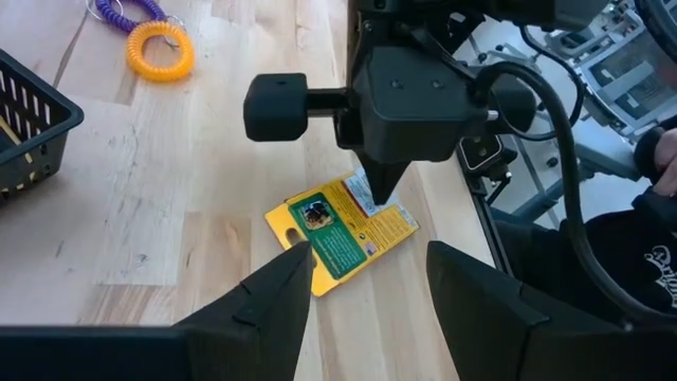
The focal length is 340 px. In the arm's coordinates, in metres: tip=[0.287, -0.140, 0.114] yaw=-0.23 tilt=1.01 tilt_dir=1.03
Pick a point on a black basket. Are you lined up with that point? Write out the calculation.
Black basket: at (38, 112)
Spot straight below the gripper: (264, 332)
Gap right in the image: about -0.142 m
Gap up in the image: about 0.089 m
Image right, in the arm's axes = (cos(yaw), sin(yaw)) = (cos(-0.23), sin(-0.23)) = (0.974, -0.228)
Image up, in the arm's axes = (-sin(yaw), cos(yaw)) = (0.228, 0.974)
Move = gap right * image right + gap up * image up = -0.142 * (0.974, -0.228) + 0.089 * (0.228, 0.974) = (-0.118, 0.119) m
Goal = tip + move = (0.287, -0.140) + (-0.118, 0.119) = (0.169, -0.021) m
Distance to move = sqrt((-0.118)^2 + 0.119^2) = 0.168 m
Lined up (within 0.02 m)? 0.168 >= 0.02, so no
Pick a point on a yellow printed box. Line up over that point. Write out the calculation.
Yellow printed box: at (353, 229)
Spot straight below the gripper: (264, 332)
Gap right in the image: about 0.058 m
Gap up in the image: about 0.080 m
Image right, in the arm's axes = (cos(yaw), sin(yaw)) = (cos(-0.23), sin(-0.23)) = (0.974, -0.228)
Image up, in the arm's axes = (-sin(yaw), cos(yaw)) = (0.228, 0.974)
Move = gap right * image right + gap up * image up = 0.058 * (0.974, -0.228) + 0.080 * (0.228, 0.974) = (0.075, 0.065) m
Goal = tip + move = (0.287, -0.140) + (0.075, 0.065) = (0.362, -0.075) m
Distance to move = sqrt(0.075^2 + 0.065^2) = 0.099 m
Lined up to begin with (within 0.02 m)? 0.099 >= 0.02, so no
